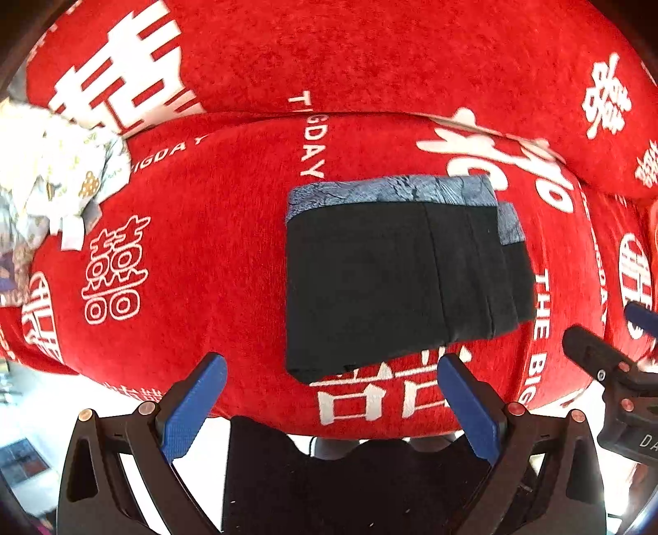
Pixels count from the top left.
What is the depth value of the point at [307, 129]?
Depth: 341 mm.
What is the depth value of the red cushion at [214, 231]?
Depth: 329 mm.
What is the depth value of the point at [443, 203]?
Depth: 243 mm.
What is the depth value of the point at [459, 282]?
Depth: 234 mm.
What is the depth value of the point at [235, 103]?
Depth: 317 mm.
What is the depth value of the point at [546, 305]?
Depth: 282 mm.
